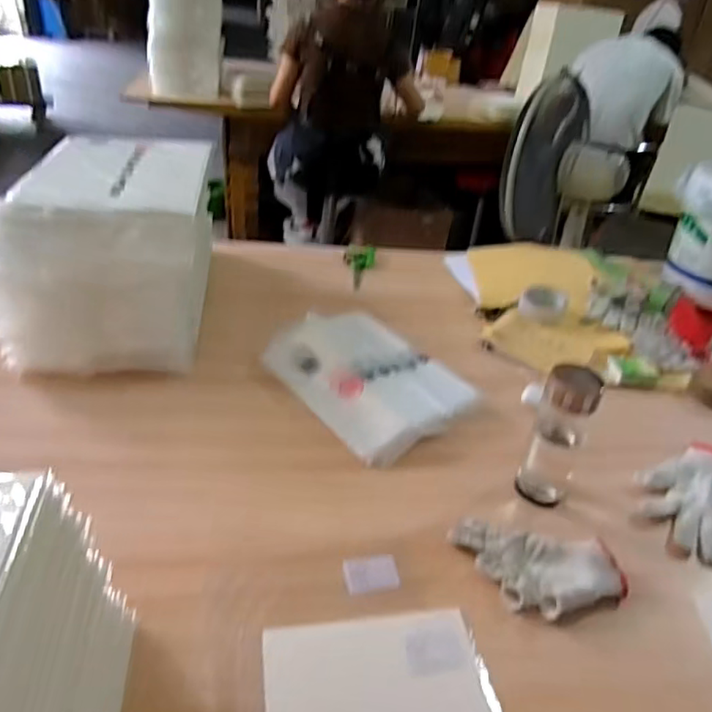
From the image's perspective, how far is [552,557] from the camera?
2.228 feet

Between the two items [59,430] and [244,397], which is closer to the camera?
[59,430]

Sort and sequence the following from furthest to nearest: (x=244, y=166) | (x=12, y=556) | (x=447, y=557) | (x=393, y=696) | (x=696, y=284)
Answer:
(x=244, y=166)
(x=696, y=284)
(x=447, y=557)
(x=393, y=696)
(x=12, y=556)

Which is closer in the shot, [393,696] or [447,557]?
[393,696]

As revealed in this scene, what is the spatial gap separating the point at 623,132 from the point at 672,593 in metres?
2.015

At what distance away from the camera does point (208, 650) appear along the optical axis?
1.873 feet

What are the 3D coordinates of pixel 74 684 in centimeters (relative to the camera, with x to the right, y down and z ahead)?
(-19.8, 23.0, 41.2)

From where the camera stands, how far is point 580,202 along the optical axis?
1425mm

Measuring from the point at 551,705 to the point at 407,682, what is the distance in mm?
142

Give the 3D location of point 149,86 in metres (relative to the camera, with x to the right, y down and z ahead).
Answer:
(-0.871, -1.136, 2.421)

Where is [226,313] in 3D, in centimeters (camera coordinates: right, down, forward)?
(-24.5, -8.1, 109.9)

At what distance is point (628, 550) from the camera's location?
704mm

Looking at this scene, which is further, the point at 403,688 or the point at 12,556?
the point at 403,688

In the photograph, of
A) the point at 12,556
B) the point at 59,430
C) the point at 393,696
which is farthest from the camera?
the point at 59,430

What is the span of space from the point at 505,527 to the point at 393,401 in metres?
0.239

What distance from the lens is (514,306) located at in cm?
113.5

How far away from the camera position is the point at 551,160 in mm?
1396

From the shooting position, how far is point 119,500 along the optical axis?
0.697 meters

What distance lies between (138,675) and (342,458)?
13.87 inches

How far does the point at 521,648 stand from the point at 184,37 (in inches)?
99.53

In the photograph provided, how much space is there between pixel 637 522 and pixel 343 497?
0.372 metres

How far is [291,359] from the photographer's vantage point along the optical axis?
37.26 inches

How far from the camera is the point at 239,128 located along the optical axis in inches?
100.55
